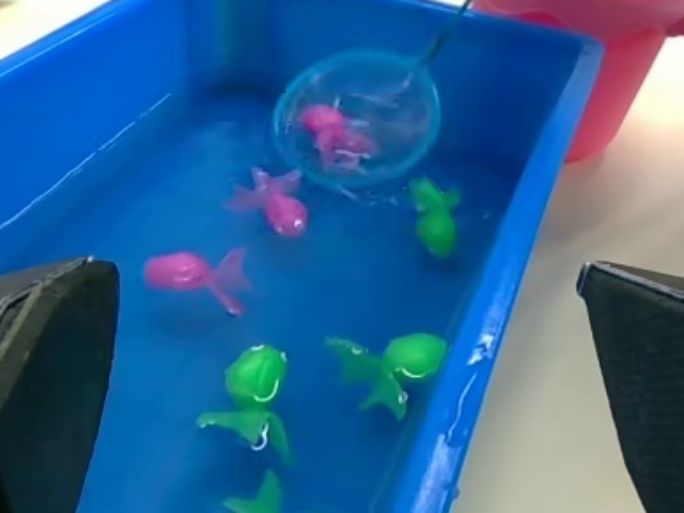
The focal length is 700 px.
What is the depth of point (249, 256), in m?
0.280
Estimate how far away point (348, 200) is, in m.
0.310
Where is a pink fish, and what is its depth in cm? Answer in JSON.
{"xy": [182, 270], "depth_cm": 25.2}
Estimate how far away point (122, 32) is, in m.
0.295
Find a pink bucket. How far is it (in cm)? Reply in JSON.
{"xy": [649, 2], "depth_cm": 31.4}
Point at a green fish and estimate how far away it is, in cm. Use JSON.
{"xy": [438, 231], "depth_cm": 28.4}
